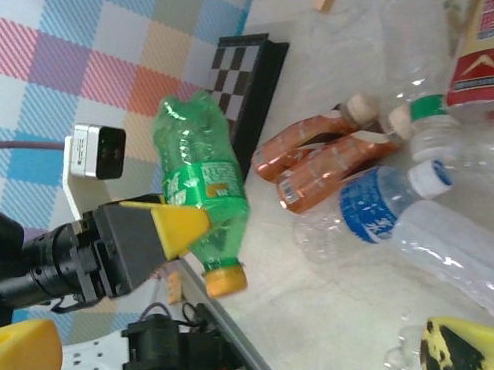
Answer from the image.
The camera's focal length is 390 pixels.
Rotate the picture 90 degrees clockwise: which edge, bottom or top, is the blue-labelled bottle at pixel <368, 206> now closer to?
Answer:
bottom
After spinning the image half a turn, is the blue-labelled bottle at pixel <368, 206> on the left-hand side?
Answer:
yes
